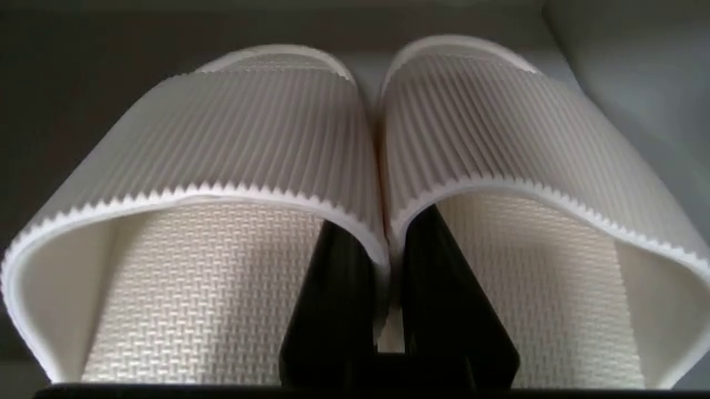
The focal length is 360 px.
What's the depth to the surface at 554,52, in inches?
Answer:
9.8 inches.
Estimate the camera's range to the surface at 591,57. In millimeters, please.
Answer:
253 millimeters.
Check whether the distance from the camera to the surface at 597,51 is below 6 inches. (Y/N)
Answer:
N.
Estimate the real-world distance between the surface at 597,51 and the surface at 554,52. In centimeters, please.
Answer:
3.0 centimeters.
